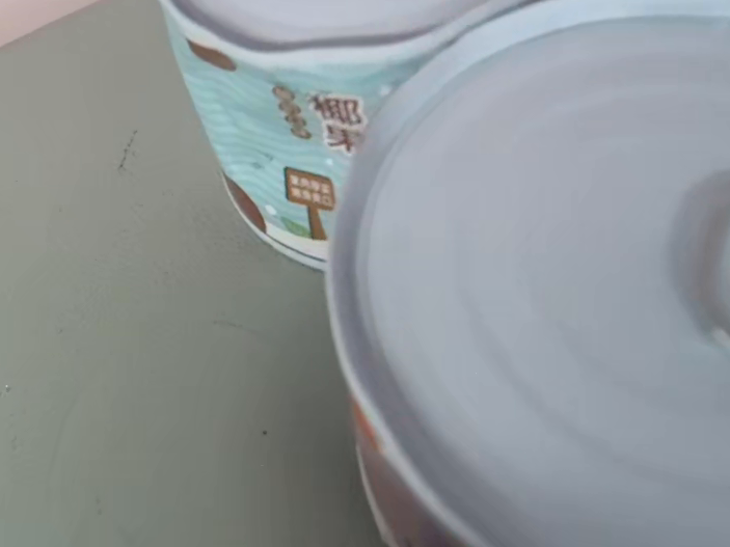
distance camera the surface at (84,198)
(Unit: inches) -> 6.5
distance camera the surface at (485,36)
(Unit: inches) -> 3.8
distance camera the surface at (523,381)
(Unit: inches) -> 3.1
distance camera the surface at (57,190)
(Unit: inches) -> 6.5
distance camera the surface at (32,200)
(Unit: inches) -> 6.5
